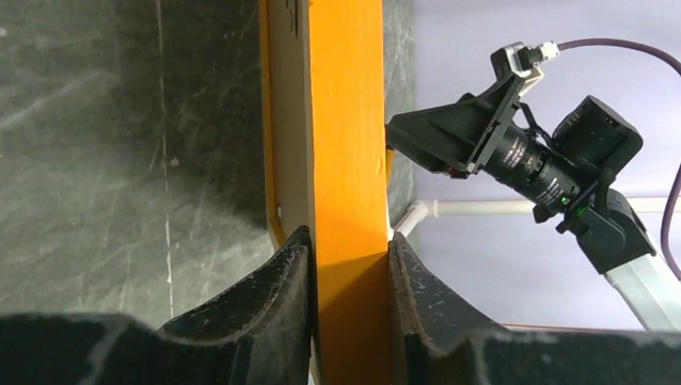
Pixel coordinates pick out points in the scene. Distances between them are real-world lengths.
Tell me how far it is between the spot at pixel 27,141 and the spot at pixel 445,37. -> Close to 0.778 m.
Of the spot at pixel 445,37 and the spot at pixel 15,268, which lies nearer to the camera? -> The nearer one is the spot at pixel 15,268.
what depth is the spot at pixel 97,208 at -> 0.291 m from the camera.
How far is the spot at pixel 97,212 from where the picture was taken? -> It's about 0.291 m away.
